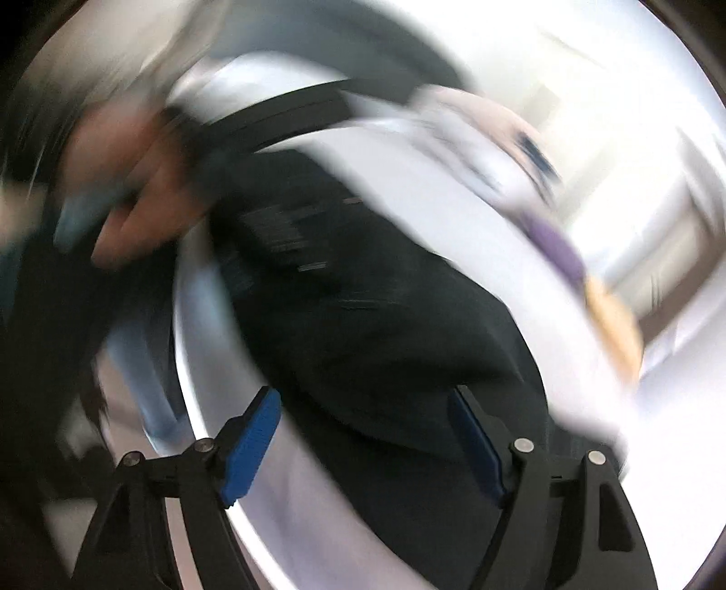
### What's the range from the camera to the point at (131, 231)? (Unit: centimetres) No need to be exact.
9

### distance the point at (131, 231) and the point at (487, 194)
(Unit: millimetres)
1058

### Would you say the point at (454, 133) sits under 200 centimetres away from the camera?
yes

